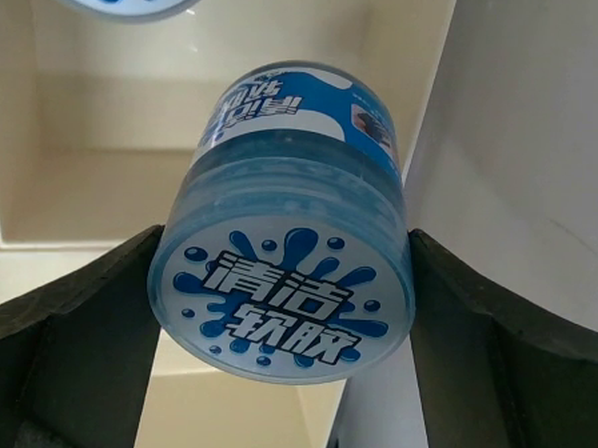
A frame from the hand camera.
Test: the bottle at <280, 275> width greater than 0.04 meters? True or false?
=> true
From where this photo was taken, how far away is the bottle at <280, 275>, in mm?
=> 113 millimeters
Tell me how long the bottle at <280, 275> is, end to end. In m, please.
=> 0.086 meters
